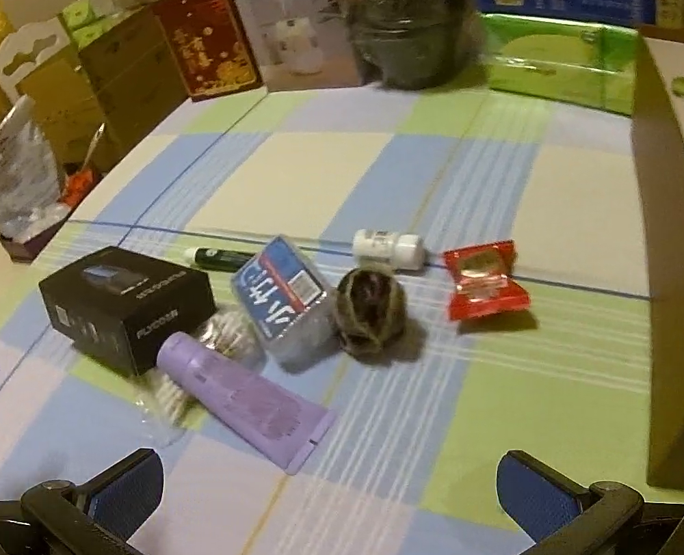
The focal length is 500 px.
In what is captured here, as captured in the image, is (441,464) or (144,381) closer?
(441,464)

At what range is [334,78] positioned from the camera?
610mm

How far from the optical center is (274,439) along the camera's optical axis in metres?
0.280

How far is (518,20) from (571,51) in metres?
0.062

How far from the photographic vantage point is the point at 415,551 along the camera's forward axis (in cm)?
22.4

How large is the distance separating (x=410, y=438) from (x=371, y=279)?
98 mm

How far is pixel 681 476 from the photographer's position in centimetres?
19.9

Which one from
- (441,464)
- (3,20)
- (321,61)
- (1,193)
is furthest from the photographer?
(3,20)

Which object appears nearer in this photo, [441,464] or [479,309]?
[441,464]

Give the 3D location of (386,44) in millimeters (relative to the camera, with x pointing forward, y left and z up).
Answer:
(522, -49, 257)

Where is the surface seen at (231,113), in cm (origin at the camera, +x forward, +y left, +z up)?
(63.9, 14.2, 21.8)

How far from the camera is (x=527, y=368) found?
289 mm

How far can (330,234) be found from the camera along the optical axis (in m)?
0.418

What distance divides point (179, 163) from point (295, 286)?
1.093 ft

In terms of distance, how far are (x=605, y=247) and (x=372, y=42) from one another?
34.0 cm

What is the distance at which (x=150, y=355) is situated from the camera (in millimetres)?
320

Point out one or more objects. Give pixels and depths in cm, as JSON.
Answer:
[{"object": "red sachet", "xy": [484, 278], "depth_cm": 31.3}, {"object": "dark ball", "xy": [370, 305], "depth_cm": 30.5}, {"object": "white bottle", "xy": [390, 247], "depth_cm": 36.2}]

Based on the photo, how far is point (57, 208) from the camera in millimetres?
1080
